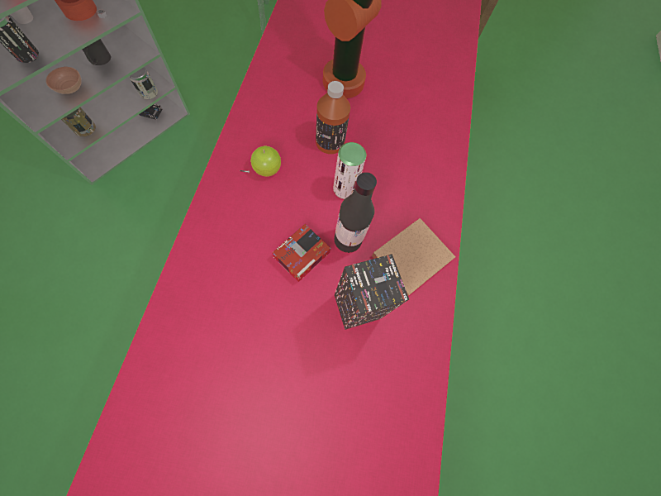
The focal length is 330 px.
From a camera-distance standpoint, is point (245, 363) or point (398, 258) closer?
point (245, 363)

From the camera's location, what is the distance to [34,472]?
1093 mm

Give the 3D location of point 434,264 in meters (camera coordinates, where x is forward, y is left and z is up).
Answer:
(0.668, -0.211, -0.033)

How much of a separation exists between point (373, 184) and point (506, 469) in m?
1.277

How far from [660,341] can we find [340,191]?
5.345ft

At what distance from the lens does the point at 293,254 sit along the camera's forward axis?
64.6cm

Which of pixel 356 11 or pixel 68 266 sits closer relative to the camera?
pixel 356 11

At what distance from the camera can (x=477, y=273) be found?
1.446 m

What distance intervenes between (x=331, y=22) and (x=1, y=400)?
160.7cm

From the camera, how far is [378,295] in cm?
46.1

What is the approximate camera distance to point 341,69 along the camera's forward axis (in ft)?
2.533

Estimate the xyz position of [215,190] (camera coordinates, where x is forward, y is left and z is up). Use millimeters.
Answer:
(715, 251, 125)

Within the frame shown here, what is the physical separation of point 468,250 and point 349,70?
1.007 metres

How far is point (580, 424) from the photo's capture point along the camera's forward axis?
1260mm

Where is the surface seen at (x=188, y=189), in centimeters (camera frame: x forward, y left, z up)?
(149.1, 64.3, 26.4)

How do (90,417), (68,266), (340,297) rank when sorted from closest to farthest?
(340,297), (90,417), (68,266)

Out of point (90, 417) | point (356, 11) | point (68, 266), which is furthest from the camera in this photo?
point (68, 266)

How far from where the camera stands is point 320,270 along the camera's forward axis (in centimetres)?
66.9

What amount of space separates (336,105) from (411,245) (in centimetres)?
31.8

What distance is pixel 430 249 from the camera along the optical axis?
0.679 m

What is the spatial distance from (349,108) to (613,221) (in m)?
1.621

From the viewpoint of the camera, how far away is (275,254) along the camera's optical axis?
0.643 meters
